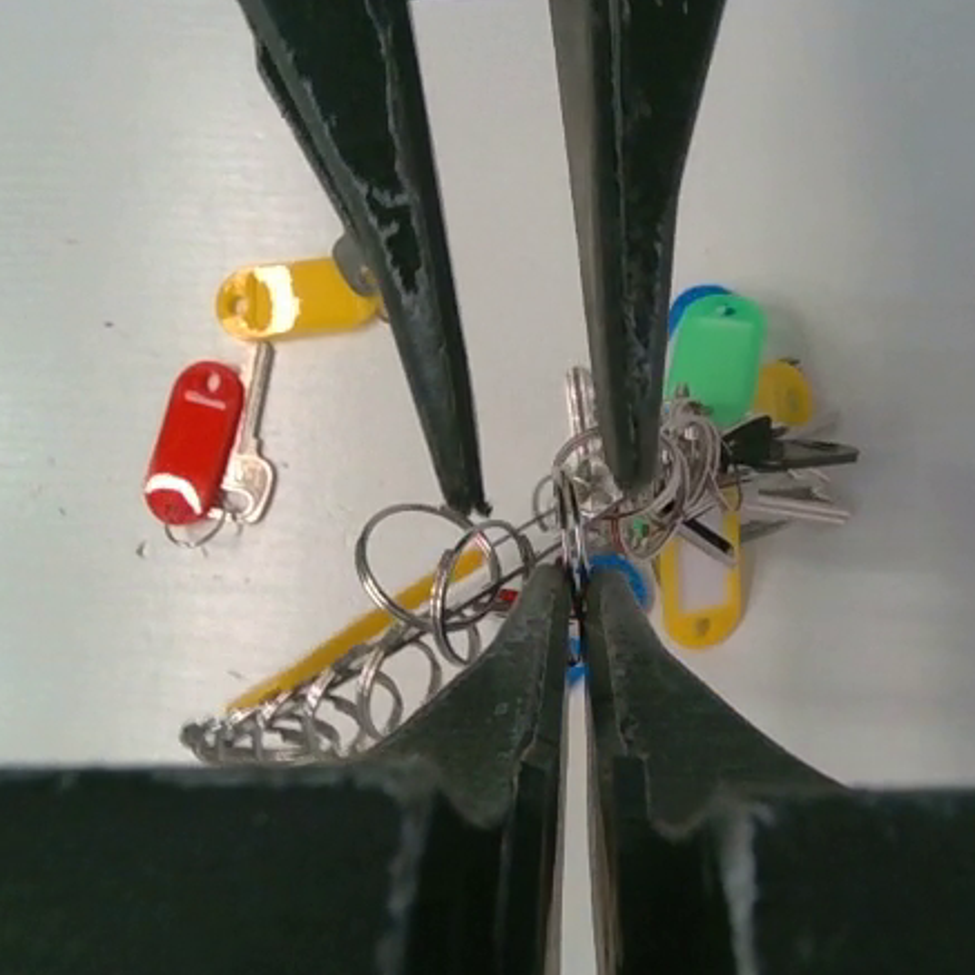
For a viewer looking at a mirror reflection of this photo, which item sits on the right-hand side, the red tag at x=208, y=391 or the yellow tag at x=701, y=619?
the red tag
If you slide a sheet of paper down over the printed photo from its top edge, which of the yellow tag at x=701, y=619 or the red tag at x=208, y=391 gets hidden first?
the red tag
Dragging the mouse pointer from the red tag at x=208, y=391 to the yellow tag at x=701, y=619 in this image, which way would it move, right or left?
right
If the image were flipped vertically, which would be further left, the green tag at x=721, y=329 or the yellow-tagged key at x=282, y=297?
the yellow-tagged key
